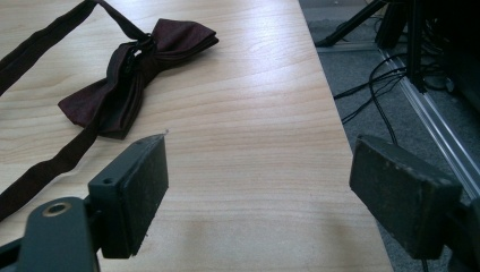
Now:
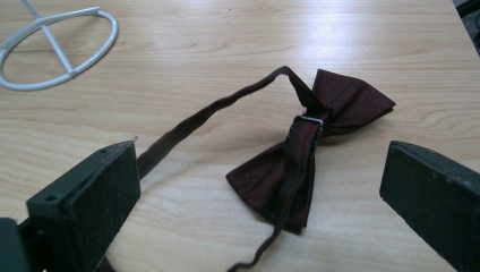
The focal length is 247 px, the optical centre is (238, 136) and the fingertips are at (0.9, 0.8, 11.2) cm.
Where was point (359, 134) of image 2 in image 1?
[194, 64]
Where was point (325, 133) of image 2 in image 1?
[156, 62]
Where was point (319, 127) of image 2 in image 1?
[135, 47]
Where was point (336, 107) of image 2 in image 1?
[167, 41]
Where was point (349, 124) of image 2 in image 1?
[176, 51]
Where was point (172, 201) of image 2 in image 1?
[5, 139]
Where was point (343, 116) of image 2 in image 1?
[174, 48]
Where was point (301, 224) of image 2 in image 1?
[123, 132]
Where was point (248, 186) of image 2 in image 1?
[78, 110]
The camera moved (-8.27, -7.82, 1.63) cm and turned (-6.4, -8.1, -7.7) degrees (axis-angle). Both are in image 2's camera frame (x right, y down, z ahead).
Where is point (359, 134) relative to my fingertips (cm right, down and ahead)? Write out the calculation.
Same point in image 1: (194, 64)
Lens distortion: small
Without the rotation = (194, 64) rotated by (6.4, 8.1, 7.7) degrees = (240, 31)
Parallax in x = 240 - 359 = -119 px
Pixels from centre = 240 - 238 = 2 px
Depth = (focal length · move right - pixels from centre · move ahead) / parallax = (247 · (-8.27) - 2 · 1.63) / (-119) = (-2042.69 - 3.26) / (-119) = -2045.95 / (-119) = 17.2 cm
Right of the camera = (x - centre x) · depth / focal length = (359 - 238) · 17.2 / 247 = 8.4 cm
Down from the camera = (y - centre y) · depth / focal length = (134 - 136) · 17.2 / 247 = -0.1 cm
From the fingertips = (right, down, depth) - fingertips = (8.4, -0.1, 17.2) - (0.9, 0.8, 11.2) = (7.5, -0.9, 6.0) cm
Between the fingers? no
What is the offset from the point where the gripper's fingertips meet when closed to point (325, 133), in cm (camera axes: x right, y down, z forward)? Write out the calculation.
Same point in image 1: (156, 62)
Lens distortion: small
Without the rotation = (156, 62) rotated by (6.4, 8.1, 7.7) degrees = (203, 26)
Parallax in x = 203 - 325 = -122 px
Pixels from centre = 203 - 238 = -35 px
Depth = (focal length · move right - pixels from centre · move ahead) / parallax = (247 · (-8.27) - (-35) · 1.63) / (-122) = (-2042.69 - (-57.05)) / (-122) = -1985.64 / (-122) = 16.3 cm
Right of the camera = (x - centre x) · depth / focal length = (325 - 238) · 16.3 / 247 = 5.7 cm
Down from the camera = (y - centre y) · depth / focal length = (133 - 136) · 16.3 / 247 = -0.2 cm
From the fingertips = (right, down, depth) - fingertips = (5.7, -0.2, 16.3) - (0.9, 0.8, 11.2) = (4.8, -1.0, 5.1) cm
Between the fingers? no
